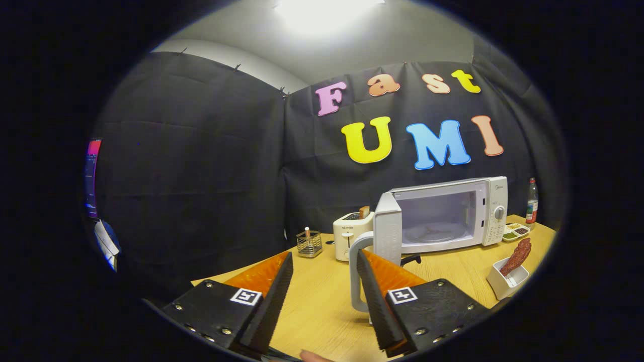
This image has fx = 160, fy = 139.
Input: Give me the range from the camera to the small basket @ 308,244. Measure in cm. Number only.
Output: 60.1
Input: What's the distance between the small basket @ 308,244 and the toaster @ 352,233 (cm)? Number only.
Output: 21.4
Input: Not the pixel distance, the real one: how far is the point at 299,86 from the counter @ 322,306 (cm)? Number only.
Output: 288.4
